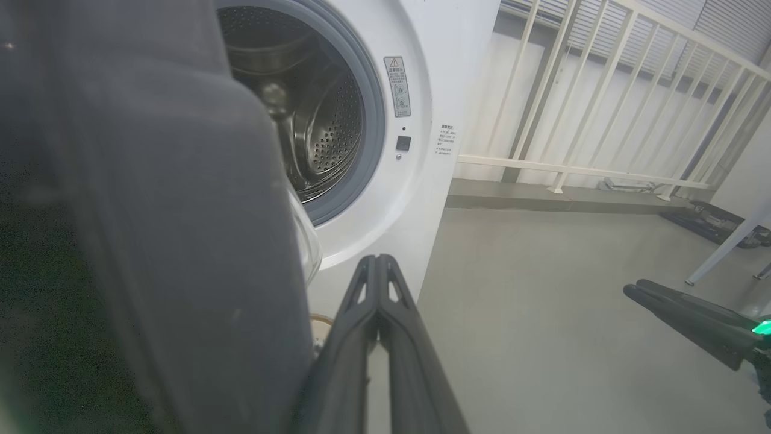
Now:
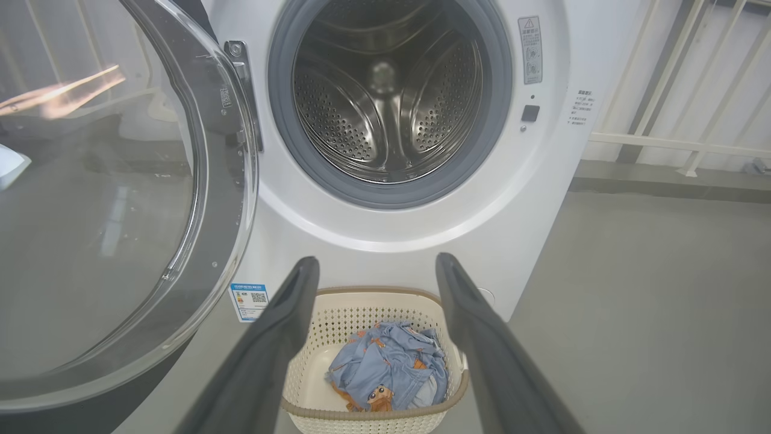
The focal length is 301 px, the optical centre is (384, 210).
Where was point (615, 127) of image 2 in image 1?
[497, 152]
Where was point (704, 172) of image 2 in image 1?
[568, 189]
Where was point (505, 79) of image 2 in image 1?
[378, 111]
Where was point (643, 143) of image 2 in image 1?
[520, 165]
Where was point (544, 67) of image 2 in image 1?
[411, 102]
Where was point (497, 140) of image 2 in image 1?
[377, 166]
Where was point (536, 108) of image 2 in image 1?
[408, 139]
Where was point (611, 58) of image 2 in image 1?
[466, 97]
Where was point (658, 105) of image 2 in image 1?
[530, 134]
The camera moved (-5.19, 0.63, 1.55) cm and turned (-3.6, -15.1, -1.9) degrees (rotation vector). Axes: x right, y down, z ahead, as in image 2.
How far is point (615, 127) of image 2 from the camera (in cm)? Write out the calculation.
Match in image 1: (497, 152)
Lens distortion: small
Without the rotation = (497, 152) rotated by (3.6, 15.1, 1.9) degrees = (606, 127)
Disparity in x = 606 - 615 = -9 px, too small to triangulate
Depth by eye ~ 131.4 cm
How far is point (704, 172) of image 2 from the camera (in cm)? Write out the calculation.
Match in image 1: (568, 189)
Lens distortion: too large to triangulate
Depth by eye ~ 132.0 cm
